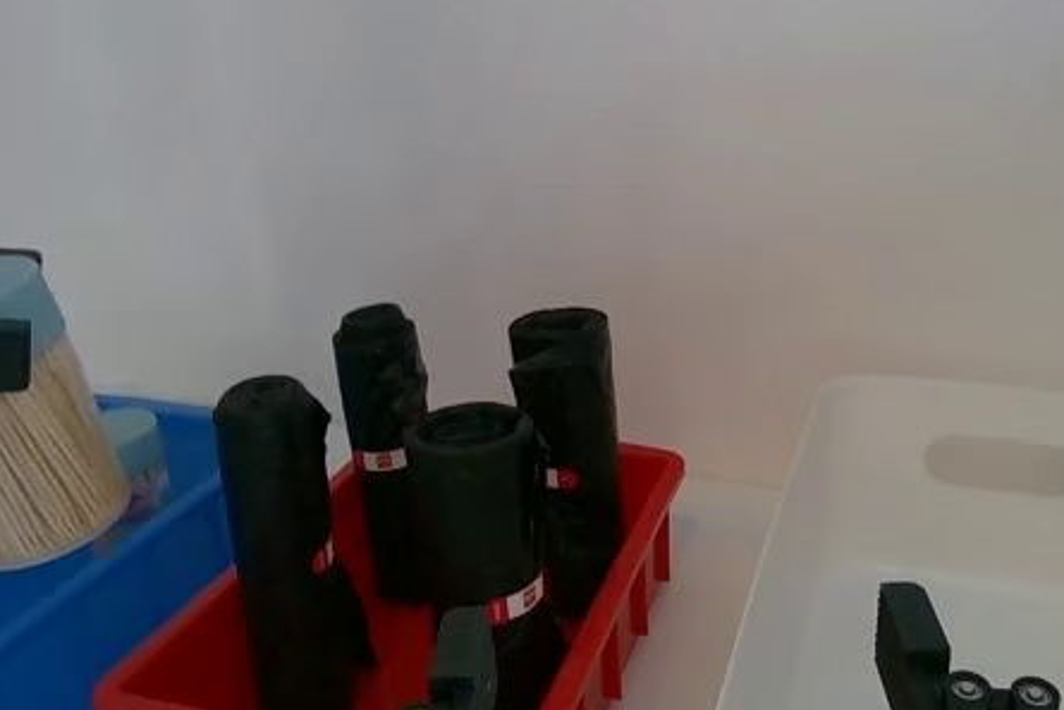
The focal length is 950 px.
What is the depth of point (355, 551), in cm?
48.9
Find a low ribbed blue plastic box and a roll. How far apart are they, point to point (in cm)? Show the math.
Low ribbed blue plastic box: pixel (5, 651), depth ≈ 37.9 cm
Roll: pixel (309, 629), depth ≈ 39.6 cm
Offset in the image plane ≈ 11.8 cm
Depth offset = 39.6 - 37.9 = 1.7 cm
Total distance = sqrt(offset in the image plane^2 + depth offset^2) = sqrt(11.8^2 + 1.7^2) = 11.9 cm
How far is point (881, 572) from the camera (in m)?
0.518
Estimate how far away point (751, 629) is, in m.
0.331
